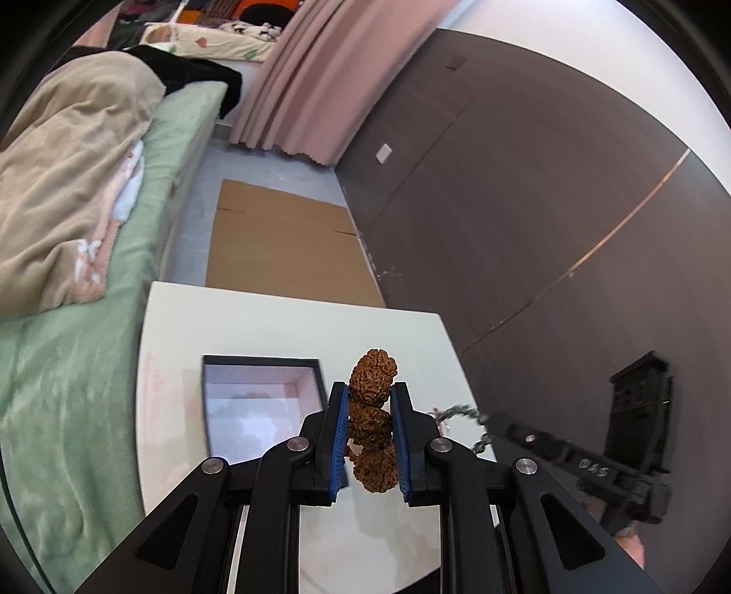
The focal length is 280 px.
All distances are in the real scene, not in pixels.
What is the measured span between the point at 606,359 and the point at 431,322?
46.2cm

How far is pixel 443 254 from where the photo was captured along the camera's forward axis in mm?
928

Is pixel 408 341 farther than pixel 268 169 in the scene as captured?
No

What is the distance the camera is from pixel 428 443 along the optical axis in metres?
0.080

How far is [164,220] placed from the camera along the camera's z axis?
352 mm

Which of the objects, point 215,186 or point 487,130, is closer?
point 487,130

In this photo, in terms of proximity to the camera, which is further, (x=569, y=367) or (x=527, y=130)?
(x=527, y=130)

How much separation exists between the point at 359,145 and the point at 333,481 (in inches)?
67.78

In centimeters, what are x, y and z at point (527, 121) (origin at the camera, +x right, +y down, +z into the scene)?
(51.5, -63.0, 63.2)

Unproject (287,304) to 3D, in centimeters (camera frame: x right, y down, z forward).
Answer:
(-9.9, -1.5, 33.5)

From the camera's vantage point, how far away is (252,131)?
116.8 cm

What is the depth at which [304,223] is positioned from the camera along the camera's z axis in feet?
3.907

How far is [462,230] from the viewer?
865 mm

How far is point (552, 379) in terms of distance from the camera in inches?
23.44

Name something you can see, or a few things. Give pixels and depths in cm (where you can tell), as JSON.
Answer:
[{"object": "open box", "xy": [256, 407], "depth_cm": 24.5}, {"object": "bed", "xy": [76, 365]}, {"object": "bead bracelet", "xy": [371, 425]}, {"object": "worktop", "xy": [283, 320], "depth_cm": 32.0}]

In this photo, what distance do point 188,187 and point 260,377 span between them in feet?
2.334

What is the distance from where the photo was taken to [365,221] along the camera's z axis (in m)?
1.320

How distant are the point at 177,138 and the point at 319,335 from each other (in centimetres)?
54.2
